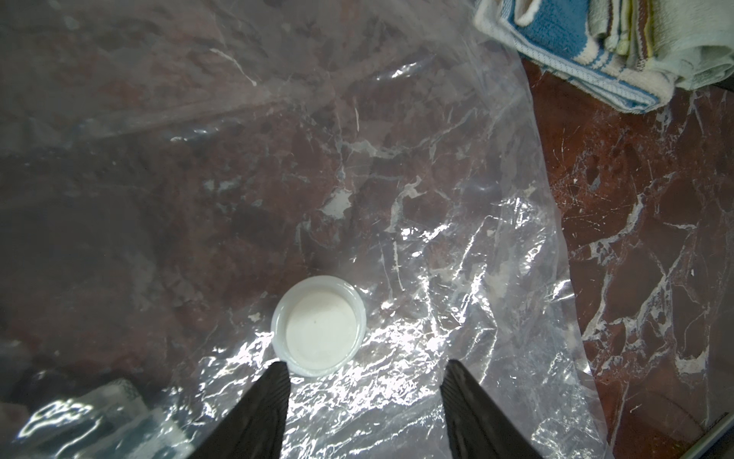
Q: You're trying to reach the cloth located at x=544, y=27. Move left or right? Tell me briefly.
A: Pretty sure it's right.
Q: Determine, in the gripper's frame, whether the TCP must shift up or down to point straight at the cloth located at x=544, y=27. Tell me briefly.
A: Go up.
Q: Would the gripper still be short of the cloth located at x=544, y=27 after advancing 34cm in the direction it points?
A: No.
